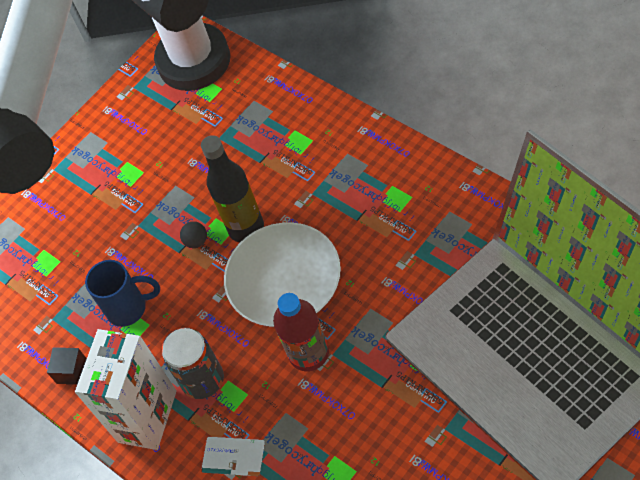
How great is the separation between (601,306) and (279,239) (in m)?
0.500

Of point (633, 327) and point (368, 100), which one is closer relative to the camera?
point (633, 327)

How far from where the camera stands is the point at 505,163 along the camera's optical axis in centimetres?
282.5

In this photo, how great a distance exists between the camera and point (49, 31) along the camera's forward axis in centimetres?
162.9

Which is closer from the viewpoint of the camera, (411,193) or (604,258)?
(604,258)

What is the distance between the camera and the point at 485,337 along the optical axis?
173.3 centimetres

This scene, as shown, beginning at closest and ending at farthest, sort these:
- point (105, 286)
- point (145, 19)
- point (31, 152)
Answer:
1. point (31, 152)
2. point (105, 286)
3. point (145, 19)

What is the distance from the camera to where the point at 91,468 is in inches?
102.51

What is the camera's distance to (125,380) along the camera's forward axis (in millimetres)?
1598

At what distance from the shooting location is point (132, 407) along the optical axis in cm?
163.2

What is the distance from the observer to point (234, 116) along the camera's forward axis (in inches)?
79.89

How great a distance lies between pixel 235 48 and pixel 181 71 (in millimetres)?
113

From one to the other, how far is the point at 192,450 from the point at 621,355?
62.5 cm

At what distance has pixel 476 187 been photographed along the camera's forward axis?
1.880 metres

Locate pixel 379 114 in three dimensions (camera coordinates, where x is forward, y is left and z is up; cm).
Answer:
(198.2, -9.8, 20.7)

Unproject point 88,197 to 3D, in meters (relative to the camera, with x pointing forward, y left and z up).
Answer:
(1.994, 0.384, 0.070)

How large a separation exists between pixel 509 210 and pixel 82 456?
1.280 meters
